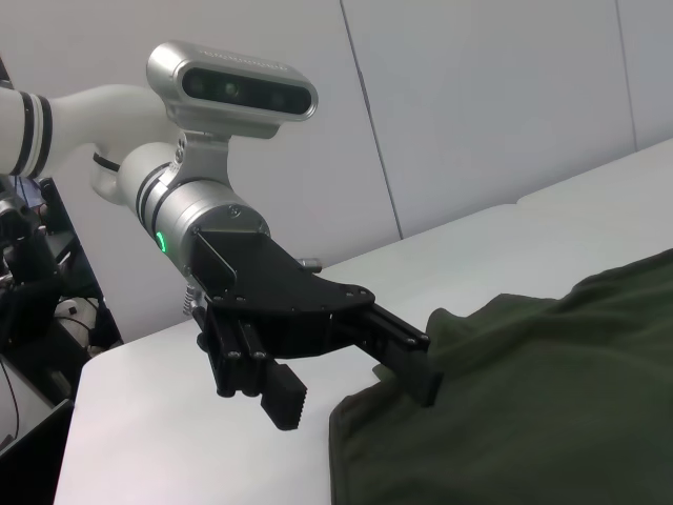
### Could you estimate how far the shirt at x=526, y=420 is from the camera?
16.7 in.

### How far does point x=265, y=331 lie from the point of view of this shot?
11.7 in.

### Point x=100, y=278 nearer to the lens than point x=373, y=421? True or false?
False.

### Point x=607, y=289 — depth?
21.5 in.

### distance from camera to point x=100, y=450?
21.8 in.

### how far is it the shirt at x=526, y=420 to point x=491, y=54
22.7 in.

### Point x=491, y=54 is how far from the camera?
33.6 in.

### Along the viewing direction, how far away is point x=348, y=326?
12.3 in.

